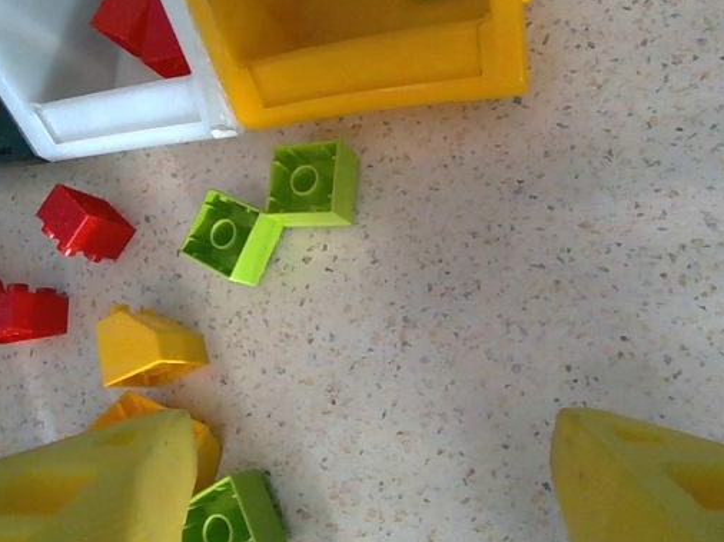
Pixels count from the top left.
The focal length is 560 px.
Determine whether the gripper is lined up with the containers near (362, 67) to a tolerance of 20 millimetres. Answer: no
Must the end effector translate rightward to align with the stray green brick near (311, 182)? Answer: no
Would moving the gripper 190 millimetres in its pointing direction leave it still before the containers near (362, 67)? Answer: no
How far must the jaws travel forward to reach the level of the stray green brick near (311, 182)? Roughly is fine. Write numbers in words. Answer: one hundred fifty-five millimetres
